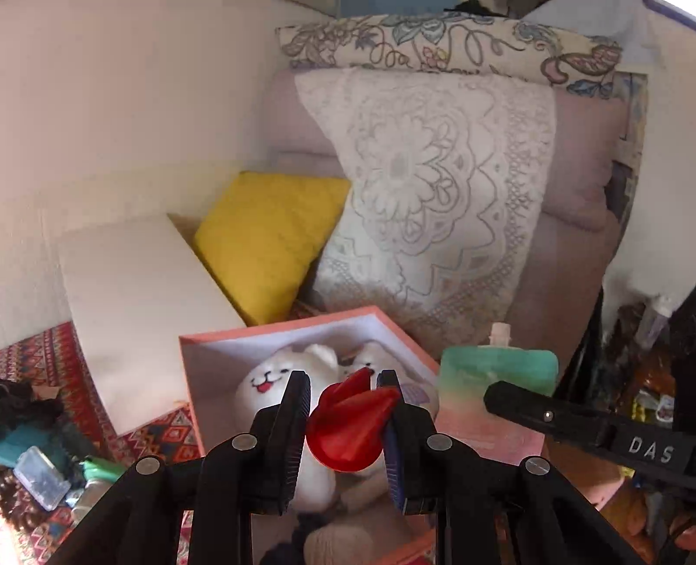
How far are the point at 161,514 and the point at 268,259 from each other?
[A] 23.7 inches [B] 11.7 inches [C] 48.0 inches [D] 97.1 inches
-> A
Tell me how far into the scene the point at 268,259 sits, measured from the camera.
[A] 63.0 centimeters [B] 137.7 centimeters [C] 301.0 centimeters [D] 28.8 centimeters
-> A
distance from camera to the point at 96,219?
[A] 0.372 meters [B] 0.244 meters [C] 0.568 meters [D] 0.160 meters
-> C
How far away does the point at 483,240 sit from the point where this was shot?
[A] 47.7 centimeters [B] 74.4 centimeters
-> A
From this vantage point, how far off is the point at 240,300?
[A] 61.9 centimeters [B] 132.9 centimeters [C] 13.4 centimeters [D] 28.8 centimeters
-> A
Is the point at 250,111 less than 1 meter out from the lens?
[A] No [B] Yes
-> B
